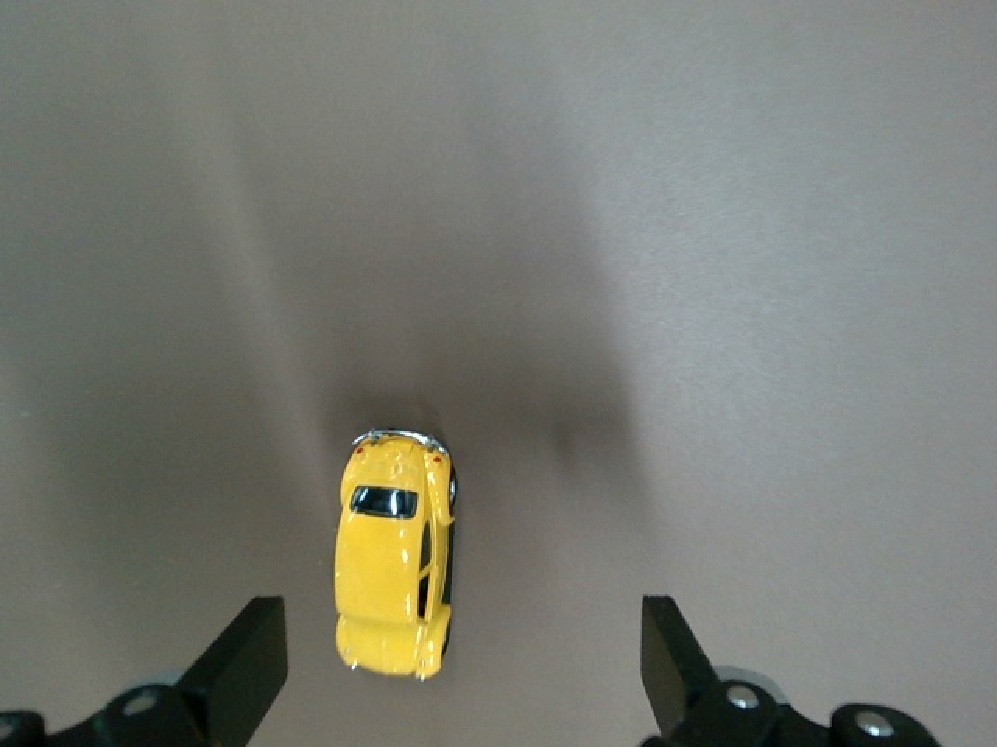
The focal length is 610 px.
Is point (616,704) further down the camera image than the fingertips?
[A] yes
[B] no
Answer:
[A]
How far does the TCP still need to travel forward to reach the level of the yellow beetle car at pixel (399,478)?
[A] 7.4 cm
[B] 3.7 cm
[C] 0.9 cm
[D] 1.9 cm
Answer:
[A]
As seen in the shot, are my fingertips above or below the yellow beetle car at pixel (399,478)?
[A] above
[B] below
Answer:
[B]
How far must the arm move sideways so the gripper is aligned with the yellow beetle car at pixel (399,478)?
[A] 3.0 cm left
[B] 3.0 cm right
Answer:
[A]
